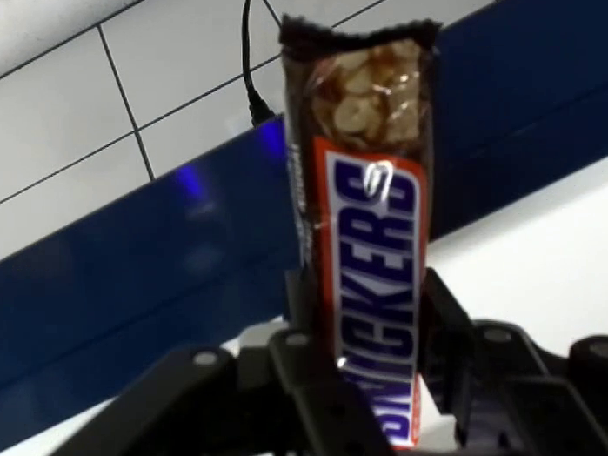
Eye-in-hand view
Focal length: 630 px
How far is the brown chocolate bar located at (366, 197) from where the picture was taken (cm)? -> 13.6
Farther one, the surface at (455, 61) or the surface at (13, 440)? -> surface at (455, 61)
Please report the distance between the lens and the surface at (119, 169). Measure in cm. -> 69.7
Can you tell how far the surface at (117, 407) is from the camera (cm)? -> 10.2
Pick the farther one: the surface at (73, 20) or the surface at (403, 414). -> surface at (73, 20)
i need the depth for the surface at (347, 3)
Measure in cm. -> 72.9
